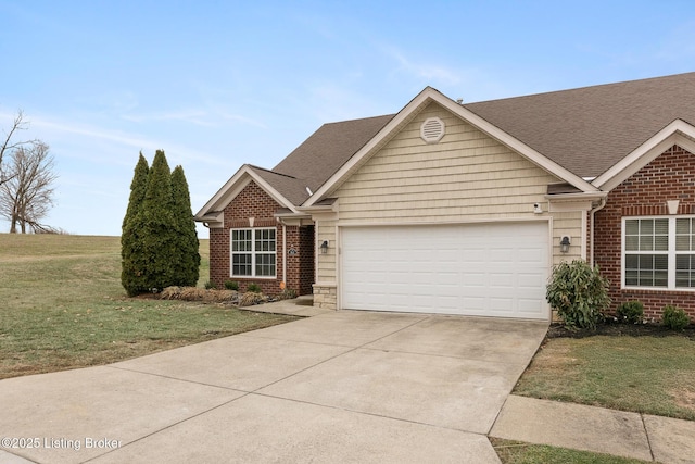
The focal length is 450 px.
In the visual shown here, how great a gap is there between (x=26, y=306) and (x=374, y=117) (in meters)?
14.1

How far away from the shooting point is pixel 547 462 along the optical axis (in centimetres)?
354

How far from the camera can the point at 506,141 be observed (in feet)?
33.3

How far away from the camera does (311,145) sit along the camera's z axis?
63.0 feet

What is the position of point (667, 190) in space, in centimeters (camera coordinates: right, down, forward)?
(688, -89, 959)

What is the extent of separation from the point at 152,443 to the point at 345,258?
8.62 m

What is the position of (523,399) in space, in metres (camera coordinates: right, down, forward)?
(2.01, 1.91, 5.08)

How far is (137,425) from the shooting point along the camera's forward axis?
4.35m

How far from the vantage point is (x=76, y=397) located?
16.9 ft

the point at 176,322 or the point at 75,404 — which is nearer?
the point at 75,404

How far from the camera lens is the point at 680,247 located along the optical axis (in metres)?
9.48

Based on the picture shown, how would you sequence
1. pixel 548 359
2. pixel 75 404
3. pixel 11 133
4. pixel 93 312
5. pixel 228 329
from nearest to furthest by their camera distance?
pixel 75 404, pixel 548 359, pixel 228 329, pixel 93 312, pixel 11 133

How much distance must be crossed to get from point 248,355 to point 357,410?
2965 mm

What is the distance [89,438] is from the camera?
159 inches

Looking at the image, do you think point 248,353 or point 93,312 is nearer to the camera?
point 248,353

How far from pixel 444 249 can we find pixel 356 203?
2670 mm

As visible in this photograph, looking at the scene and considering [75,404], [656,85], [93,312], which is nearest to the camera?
[75,404]

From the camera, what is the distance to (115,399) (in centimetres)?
510

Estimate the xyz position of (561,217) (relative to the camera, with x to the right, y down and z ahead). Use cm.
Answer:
(475, -31, 986)

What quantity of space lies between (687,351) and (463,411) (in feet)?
16.7

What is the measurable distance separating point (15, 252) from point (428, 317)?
2855cm

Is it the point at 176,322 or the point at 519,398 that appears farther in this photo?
the point at 176,322

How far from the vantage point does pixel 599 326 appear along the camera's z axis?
9.45 metres
